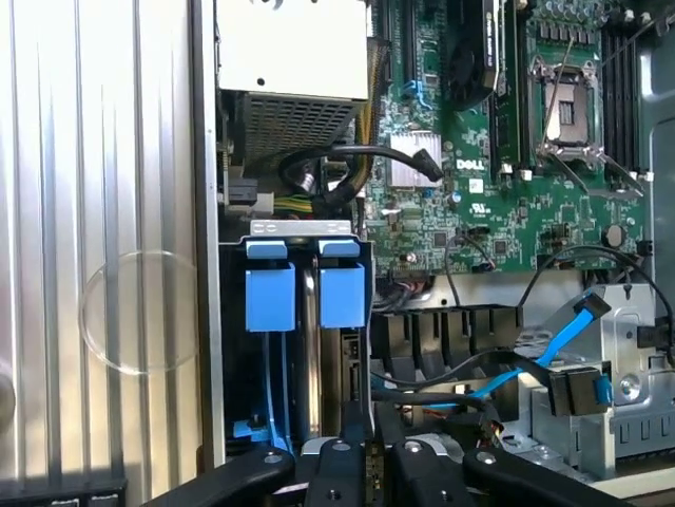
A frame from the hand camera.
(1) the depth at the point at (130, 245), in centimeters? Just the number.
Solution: 31.2
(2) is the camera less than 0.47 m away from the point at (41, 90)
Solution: Yes.
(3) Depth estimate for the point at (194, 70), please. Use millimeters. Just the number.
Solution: 157
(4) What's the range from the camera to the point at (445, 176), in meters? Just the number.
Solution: 0.349
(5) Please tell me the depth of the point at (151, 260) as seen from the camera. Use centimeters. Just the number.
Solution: 31.5
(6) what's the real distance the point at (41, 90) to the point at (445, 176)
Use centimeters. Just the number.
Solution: 31.5
